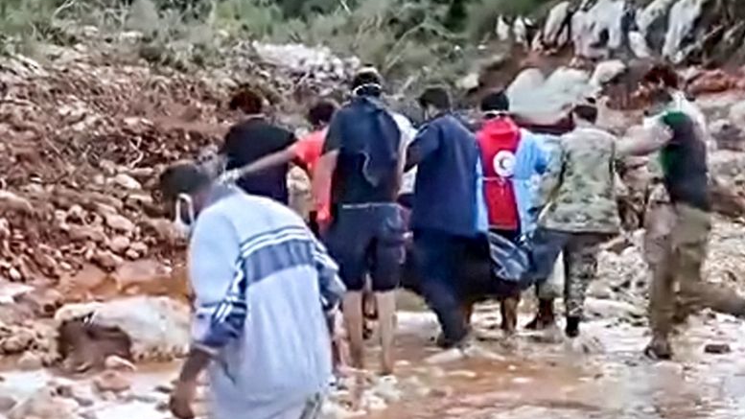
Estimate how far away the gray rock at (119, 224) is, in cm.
1553.1
